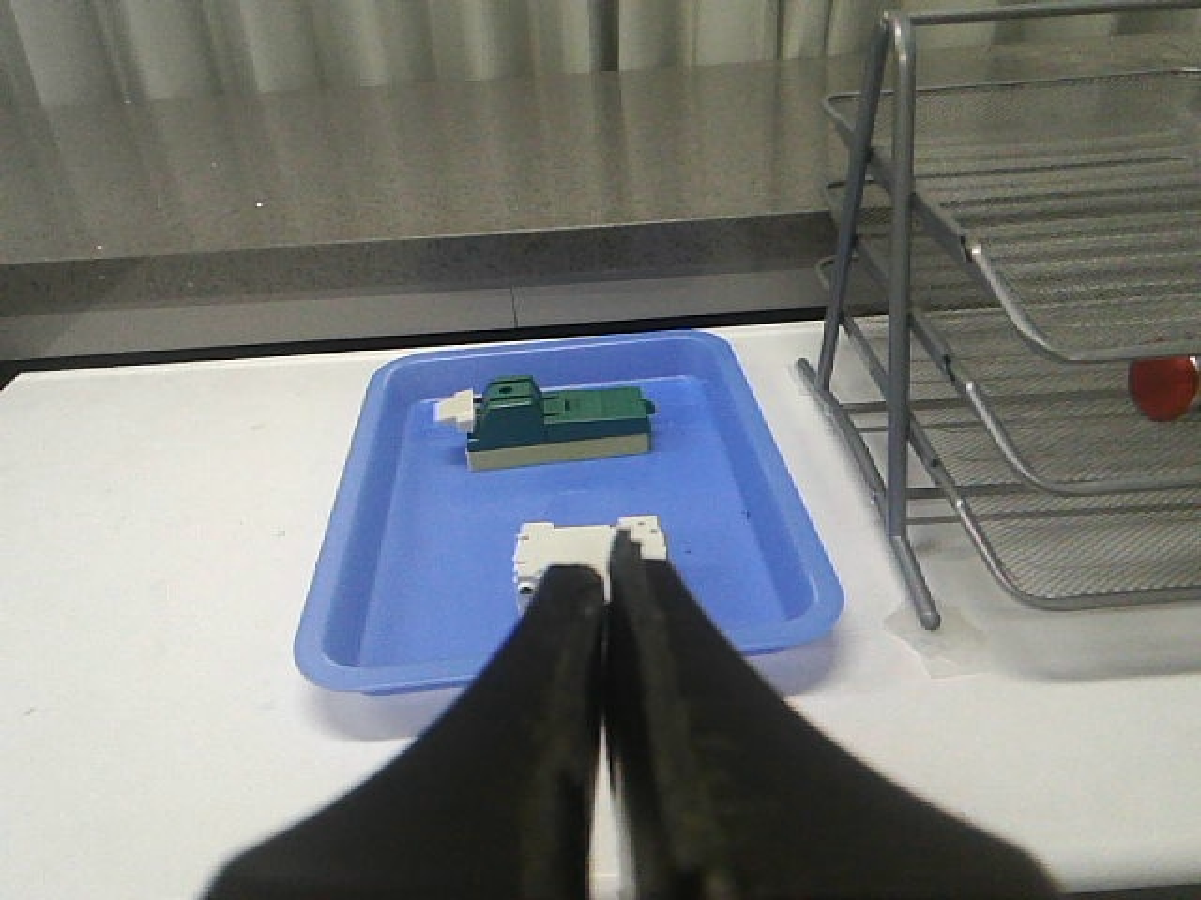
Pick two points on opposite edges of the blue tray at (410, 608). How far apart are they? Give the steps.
True span ≈ 25.5 cm
Opposite edges: (327, 531), (791, 481)
Span in pixels = √((791 − 327)² + (531 − 481)²) = 467 px
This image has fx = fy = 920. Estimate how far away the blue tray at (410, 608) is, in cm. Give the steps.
Depth = focal length × true span ÷ span in pixels = 920 × 25.5 ÷ 467 = 50.2 cm
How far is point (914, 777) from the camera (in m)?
0.386
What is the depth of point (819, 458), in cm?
58.1
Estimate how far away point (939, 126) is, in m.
0.611
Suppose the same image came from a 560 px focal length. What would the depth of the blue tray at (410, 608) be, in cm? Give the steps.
Depth = focal length × true span ÷ span in pixels = 560 × 25.5 ÷ 467 = 30.6 cm
